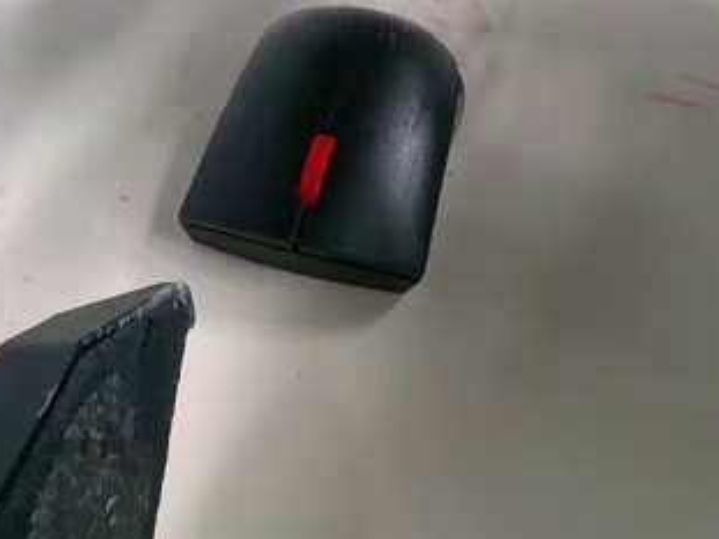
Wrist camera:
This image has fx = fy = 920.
Prompt: What's the distance from my viewpoint to the mouse (mm)?
Response: 205

Prompt: Quick one: is the mouse under 40 mm wide? True or false?
Response: False.

